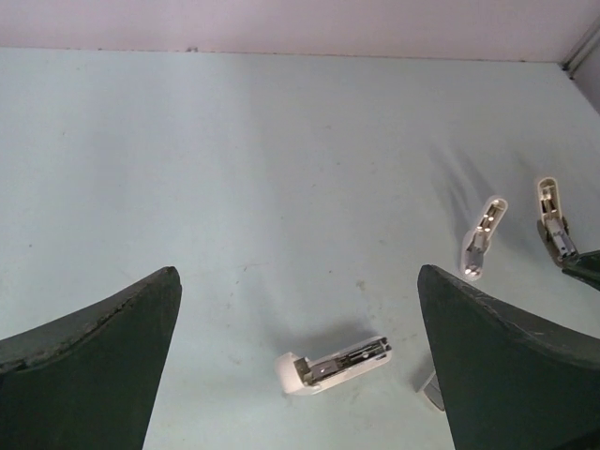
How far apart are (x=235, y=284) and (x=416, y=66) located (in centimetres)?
55.3

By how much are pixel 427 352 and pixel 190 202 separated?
1.084 feet

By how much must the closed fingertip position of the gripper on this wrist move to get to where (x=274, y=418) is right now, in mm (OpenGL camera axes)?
(-25, -168, -236)

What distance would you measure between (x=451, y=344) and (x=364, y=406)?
32.9cm

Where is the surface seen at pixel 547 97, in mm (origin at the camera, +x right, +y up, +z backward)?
(482, 248, -774)

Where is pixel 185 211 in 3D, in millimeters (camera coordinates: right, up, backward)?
(-139, 16, -490)

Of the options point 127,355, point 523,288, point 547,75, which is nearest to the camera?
point 127,355

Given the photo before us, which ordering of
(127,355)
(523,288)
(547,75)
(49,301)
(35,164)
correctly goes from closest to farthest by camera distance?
(127,355)
(49,301)
(35,164)
(523,288)
(547,75)

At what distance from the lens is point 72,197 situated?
1.550ft

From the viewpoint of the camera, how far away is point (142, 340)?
0.114 m

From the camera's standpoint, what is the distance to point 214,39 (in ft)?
2.149

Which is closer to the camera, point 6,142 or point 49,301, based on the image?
point 49,301

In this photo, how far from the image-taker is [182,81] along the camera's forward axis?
612mm

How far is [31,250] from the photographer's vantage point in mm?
430

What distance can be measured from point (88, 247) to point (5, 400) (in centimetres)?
42.5

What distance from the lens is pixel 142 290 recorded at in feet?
0.382

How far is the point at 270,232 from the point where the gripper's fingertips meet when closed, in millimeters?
348

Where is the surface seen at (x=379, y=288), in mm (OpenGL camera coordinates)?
(95, -76, -482)

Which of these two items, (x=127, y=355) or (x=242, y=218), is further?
(x=242, y=218)

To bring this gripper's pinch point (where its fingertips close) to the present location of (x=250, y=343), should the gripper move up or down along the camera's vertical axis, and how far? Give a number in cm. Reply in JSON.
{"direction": "down", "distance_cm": 10.6}

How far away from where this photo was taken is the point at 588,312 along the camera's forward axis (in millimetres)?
520

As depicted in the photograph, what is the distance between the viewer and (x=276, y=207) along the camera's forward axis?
0.517 metres

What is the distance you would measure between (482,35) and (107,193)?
73.1 centimetres

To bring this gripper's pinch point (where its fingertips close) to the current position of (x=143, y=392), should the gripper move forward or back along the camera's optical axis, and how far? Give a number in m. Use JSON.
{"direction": "back", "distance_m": 0.035}

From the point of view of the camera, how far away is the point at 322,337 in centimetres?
43.7

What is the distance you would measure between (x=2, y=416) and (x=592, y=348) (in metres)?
0.100

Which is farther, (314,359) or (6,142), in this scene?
(6,142)
